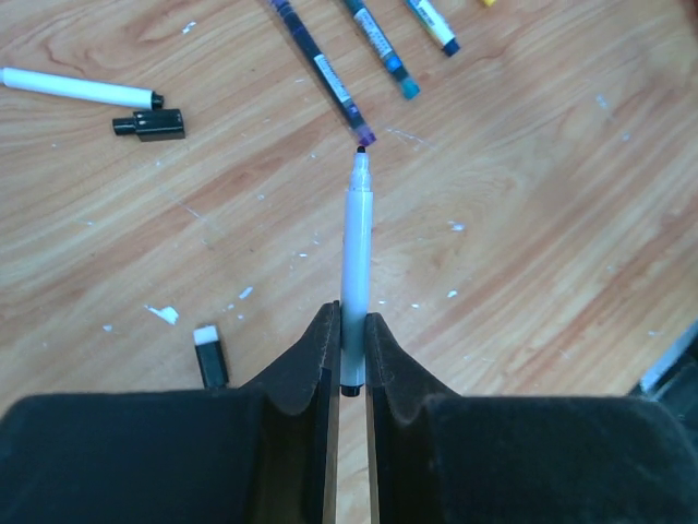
- depth to the spot at pixel (349, 108) (centimetres): 24.9
- distance camera to the spot at pixel (657, 30) (centimetres): 33.6
- range to the spot at pixel (124, 167) (centimetres): 22.2
- the spot at pixel (349, 108) distance from the spot at pixel (358, 488) (centimetres): 21.9
- larger camera distance the spot at pixel (426, 147) or the spot at pixel (155, 81): spot at pixel (426, 147)
